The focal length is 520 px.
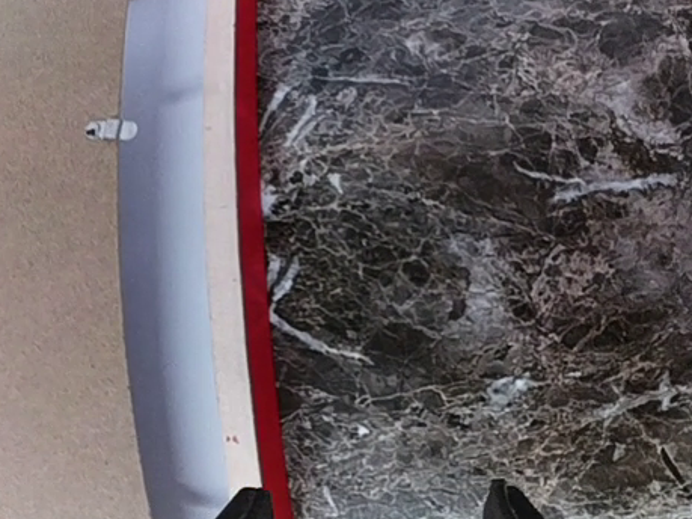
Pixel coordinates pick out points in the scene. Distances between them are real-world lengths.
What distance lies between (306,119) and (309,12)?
0.054 m

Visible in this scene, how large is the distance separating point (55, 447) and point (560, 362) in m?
0.183

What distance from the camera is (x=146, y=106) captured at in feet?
0.790

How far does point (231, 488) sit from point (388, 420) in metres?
0.066

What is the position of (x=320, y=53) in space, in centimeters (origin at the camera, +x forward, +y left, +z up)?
(21.1, 1.2, 8.8)

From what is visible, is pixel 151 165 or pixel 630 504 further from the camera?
pixel 151 165

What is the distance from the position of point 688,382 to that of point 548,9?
0.152 meters

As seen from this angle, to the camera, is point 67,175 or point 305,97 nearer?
point 67,175

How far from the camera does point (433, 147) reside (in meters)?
0.189

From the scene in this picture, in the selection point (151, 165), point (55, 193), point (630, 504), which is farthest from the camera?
point (151, 165)

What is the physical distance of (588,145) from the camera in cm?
16.9

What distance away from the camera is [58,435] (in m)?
0.161

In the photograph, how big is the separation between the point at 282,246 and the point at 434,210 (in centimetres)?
6.2

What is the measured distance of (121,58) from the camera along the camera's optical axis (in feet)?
0.607

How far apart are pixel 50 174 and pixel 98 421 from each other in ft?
0.304

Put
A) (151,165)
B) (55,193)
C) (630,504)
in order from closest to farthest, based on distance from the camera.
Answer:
(630,504)
(55,193)
(151,165)

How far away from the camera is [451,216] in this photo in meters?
0.184

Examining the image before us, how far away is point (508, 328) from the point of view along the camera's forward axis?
0.565 ft

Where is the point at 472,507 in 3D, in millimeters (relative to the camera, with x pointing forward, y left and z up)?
(168, -45, -90)

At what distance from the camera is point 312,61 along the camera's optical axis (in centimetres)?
21.1

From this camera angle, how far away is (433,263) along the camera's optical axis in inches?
7.25

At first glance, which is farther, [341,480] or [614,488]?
[341,480]

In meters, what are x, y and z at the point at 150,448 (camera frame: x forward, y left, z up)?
(0.216, 0.091, -0.087)
